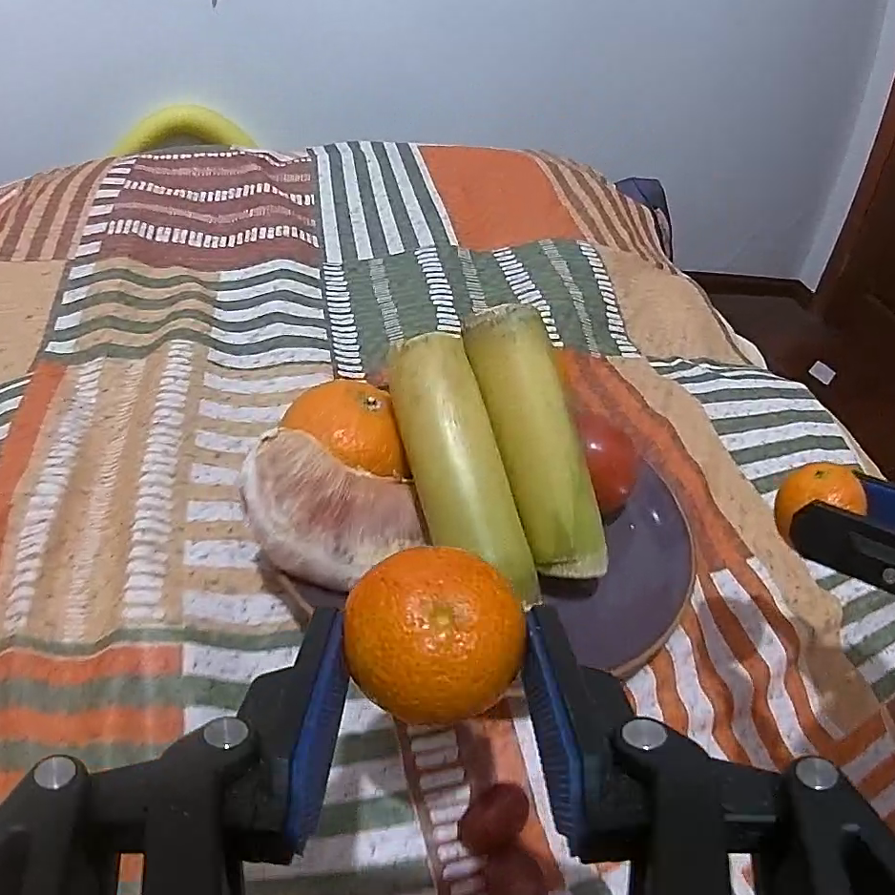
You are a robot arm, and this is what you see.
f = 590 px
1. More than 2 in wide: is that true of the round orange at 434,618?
no
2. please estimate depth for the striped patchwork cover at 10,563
8 in
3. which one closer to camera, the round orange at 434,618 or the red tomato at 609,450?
the round orange
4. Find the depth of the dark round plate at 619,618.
9 in
